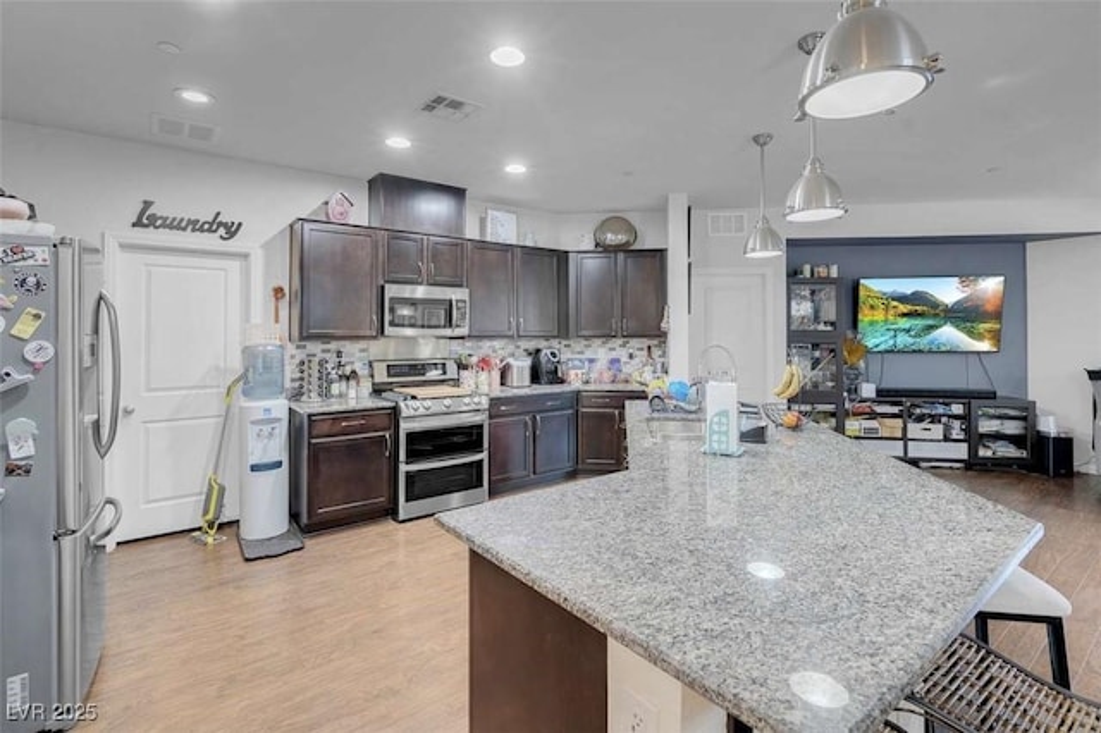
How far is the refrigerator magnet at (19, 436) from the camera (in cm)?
184.5
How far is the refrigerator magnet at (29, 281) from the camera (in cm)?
186.2
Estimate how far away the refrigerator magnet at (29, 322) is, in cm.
185.3
